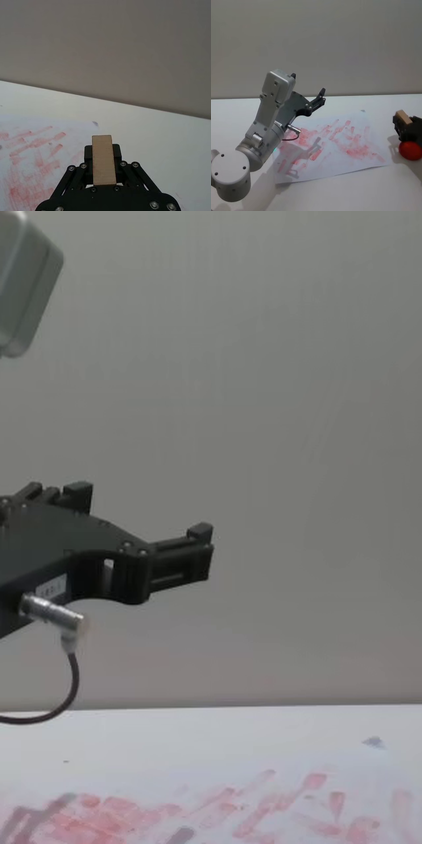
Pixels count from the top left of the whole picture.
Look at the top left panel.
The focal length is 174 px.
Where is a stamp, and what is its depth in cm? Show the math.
Position in the image: (103, 164)
Edges: (92, 160), (114, 159)
Span in the image = sqrt((114 - 92)**2 + (160 - 159)**2) = 22 px
Real span ~ 1.8 cm
Distance = focal length * real span / span in the image = 174 * 1.8 / 22 = 14.2 cm
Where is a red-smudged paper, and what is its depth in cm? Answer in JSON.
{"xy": [15, 150], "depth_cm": 28.9}
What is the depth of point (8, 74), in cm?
46.3
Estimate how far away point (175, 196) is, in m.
0.23
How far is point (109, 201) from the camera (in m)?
0.10
